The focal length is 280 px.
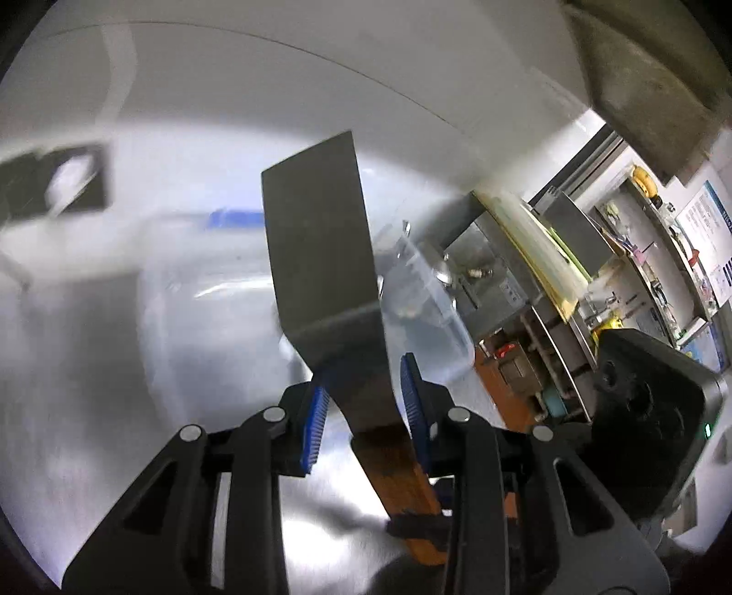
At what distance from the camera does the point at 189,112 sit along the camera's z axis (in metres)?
0.20

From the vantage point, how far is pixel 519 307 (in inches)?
21.99

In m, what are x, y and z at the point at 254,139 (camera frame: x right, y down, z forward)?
(-0.131, -0.181, 0.272)

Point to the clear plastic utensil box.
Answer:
[426, 293]

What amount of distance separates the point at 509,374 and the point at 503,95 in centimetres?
229.8

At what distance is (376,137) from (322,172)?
0.34m

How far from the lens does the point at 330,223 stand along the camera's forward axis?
0.07m

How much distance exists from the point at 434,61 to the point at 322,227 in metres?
0.36

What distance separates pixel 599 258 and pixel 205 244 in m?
0.86

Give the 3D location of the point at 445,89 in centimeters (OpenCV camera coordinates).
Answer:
(11.5, -29.8, 31.4)

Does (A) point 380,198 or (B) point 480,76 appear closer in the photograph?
(B) point 480,76

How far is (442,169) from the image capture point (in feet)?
1.58

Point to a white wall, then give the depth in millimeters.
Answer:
(275, 83), 220 millimeters

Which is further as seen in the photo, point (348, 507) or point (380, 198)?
point (380, 198)

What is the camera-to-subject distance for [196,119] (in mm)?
210

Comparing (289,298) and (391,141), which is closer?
(289,298)

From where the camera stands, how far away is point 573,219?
577 mm

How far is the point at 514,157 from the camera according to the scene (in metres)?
0.54

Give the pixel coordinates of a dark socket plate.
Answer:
(21, 187)

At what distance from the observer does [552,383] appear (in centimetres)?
195.9
